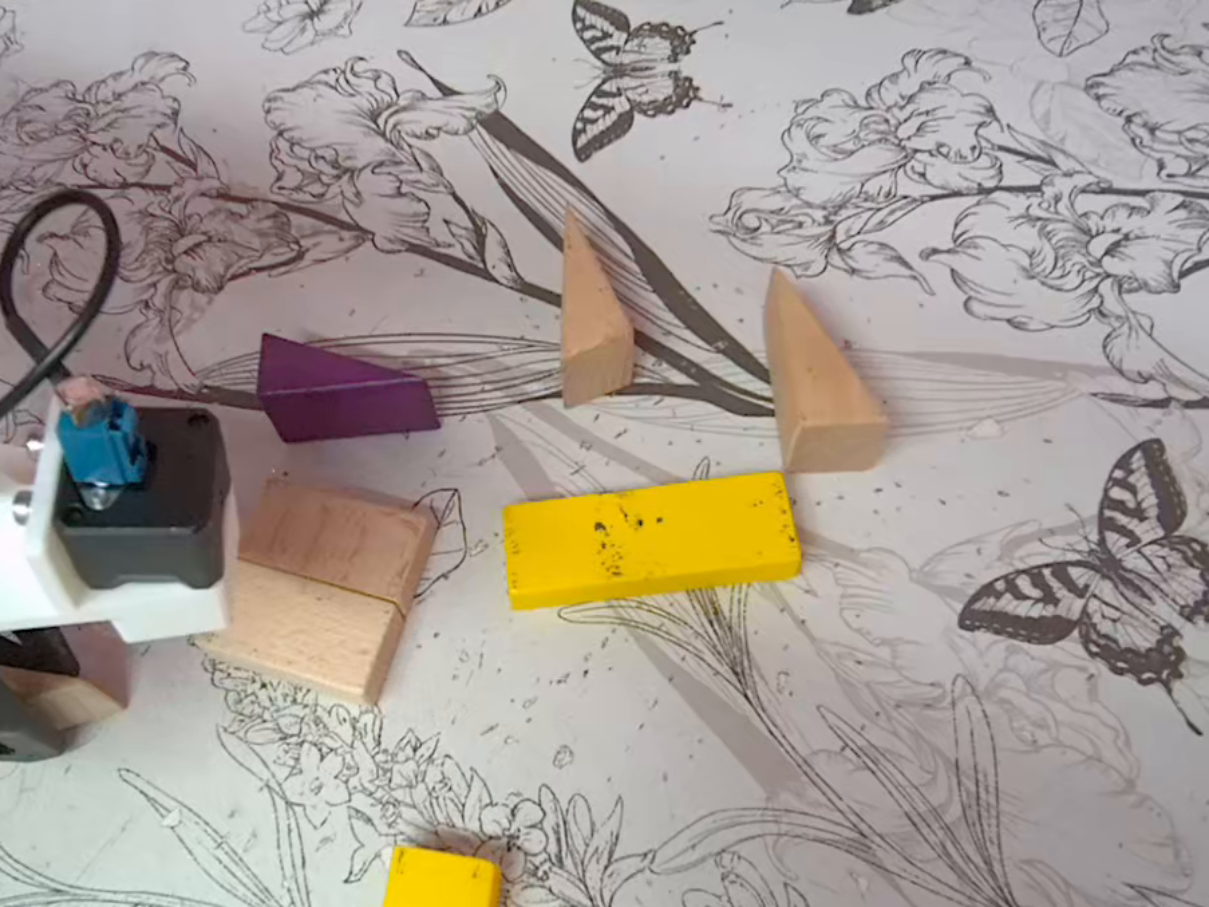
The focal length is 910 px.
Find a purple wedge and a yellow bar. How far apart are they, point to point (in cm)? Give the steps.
Purple wedge: at (336, 393), depth ≈ 30.4 cm
Yellow bar: at (647, 540), depth ≈ 28.3 cm
Gap in the image plane ≈ 11.1 cm
Depth gap = 30.4 − 28.3 = 2.1 cm
Distance = √(gap in the image plane² + depth gap²) = √(11.1² + 2.1²) = 11.3 cm
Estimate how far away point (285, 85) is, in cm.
41.4
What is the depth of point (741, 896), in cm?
25.1
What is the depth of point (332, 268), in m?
0.365
